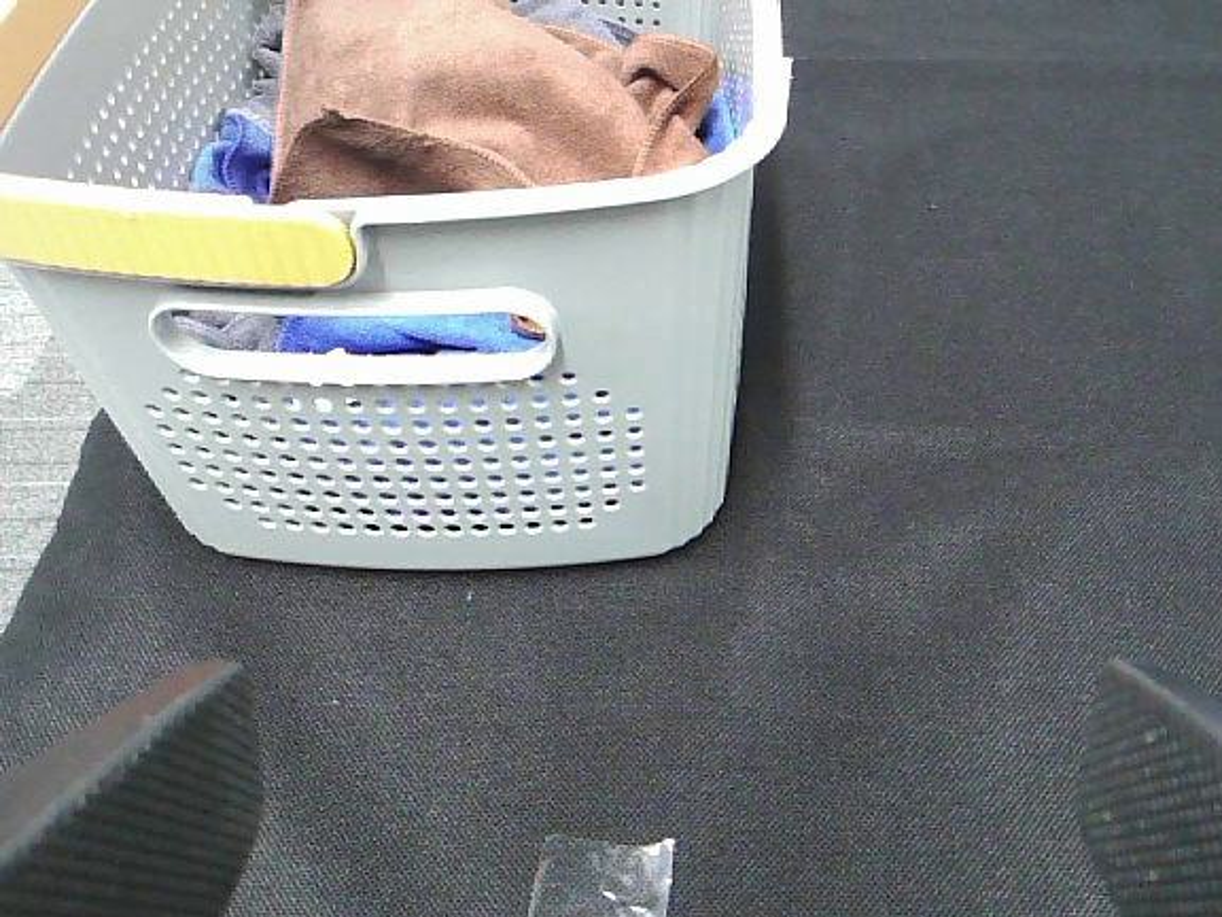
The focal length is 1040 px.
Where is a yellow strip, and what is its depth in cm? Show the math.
Position in the image: (172, 238)
Opposite edges: (173, 280), (181, 191)
Size in pixels = √((181 - 173)² + (280 - 191)²) = 89 px
Actual size ≈ 2.5 cm
Distance from the camera = focal length · actual size / size in pixels = 1040 · 2.5 / 89 = 29.2 cm
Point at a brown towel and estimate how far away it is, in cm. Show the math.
Position in the image: (478, 98)
Opposite edges: (278, 101), (707, 101)
Size in pixels = 707 - 278 = 429 px
Actual size ≈ 20.4 cm
Distance from the camera = focal length · actual size / size in pixels = 1040 · 20.4 / 429 = 49.5 cm
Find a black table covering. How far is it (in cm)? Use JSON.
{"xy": [1019, 425], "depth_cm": 48.0}
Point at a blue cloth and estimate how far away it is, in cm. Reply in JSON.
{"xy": [402, 336], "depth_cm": 38.5}
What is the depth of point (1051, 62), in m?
0.68
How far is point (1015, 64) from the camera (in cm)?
67.8
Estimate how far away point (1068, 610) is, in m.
0.42
